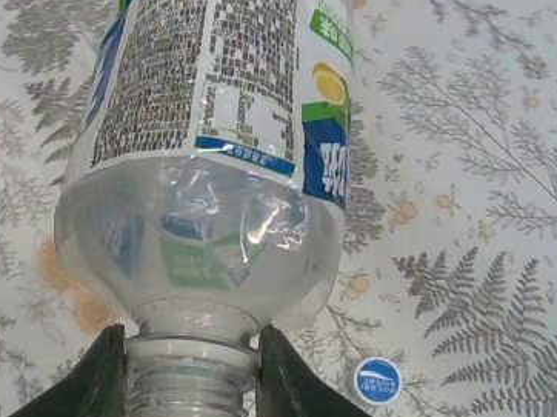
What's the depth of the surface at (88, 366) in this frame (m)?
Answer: about 0.107 metres
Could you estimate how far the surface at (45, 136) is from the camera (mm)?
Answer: about 416 millimetres
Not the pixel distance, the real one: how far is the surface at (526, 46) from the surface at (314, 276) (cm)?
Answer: about 38.3 centimetres
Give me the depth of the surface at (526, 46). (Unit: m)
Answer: about 0.456 metres
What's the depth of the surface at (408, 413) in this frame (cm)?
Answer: about 36.8 centimetres
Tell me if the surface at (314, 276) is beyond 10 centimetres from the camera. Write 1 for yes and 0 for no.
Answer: 1
